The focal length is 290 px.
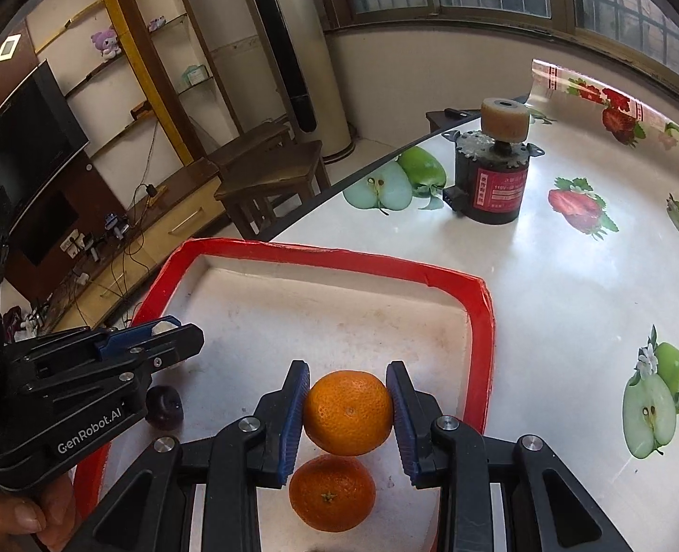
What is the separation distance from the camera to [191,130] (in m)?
1.48

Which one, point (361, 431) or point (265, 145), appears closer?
point (361, 431)

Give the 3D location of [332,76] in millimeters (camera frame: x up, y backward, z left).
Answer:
(1239, -1493, 49)

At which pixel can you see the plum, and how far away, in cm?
[164, 408], 12.8 cm

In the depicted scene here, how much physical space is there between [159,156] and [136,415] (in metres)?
1.97

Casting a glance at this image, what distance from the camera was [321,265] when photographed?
0.572ft

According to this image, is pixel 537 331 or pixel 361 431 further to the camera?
pixel 537 331

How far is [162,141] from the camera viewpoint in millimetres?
1460

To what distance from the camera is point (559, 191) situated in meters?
0.21

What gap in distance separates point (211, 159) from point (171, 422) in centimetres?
140.1

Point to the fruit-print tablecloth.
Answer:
(574,276)

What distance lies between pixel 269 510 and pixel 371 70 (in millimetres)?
1904

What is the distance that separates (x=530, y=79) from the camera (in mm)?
784

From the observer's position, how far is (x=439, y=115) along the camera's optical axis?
97.1cm

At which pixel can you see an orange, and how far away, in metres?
(348, 413), 0.093 metres

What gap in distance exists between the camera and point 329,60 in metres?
1.41

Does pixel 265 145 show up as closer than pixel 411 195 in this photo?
No

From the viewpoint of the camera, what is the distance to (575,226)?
178 mm

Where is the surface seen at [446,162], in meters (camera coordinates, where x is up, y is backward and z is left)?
(0.104, -0.237, -0.096)
